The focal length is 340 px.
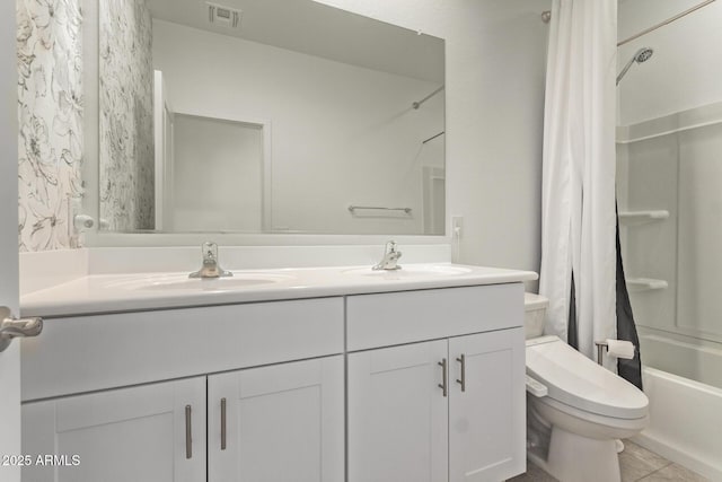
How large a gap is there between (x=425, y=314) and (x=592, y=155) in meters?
1.18

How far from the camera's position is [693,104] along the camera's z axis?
1900mm

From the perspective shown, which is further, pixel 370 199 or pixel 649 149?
pixel 649 149

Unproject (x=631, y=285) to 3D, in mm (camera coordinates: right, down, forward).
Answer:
(1709, 278, 2178)

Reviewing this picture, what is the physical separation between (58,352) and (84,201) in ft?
2.00

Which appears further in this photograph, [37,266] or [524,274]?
[524,274]

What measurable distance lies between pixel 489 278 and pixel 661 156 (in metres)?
1.75

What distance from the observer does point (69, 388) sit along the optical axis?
68 cm

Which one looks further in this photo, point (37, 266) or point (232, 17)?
point (232, 17)

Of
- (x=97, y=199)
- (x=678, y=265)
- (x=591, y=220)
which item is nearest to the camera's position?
(x=97, y=199)

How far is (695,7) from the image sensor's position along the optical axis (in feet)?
5.72

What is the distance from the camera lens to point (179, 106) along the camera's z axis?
125 cm

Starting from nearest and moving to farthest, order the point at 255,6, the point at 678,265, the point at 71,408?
the point at 71,408
the point at 255,6
the point at 678,265

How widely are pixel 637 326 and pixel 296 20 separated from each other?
8.42 feet

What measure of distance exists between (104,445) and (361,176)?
122 cm

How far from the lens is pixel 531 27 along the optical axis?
6.32 ft

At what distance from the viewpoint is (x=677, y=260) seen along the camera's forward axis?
1.99 metres

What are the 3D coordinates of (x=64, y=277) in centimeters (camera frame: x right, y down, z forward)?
(-80, 10, 93)

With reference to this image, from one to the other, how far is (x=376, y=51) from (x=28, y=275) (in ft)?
4.79

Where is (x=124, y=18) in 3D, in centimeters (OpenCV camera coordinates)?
(-82, -77, 120)

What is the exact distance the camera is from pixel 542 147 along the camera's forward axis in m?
1.95

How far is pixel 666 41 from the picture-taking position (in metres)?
1.99

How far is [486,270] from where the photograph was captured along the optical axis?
1.34 m
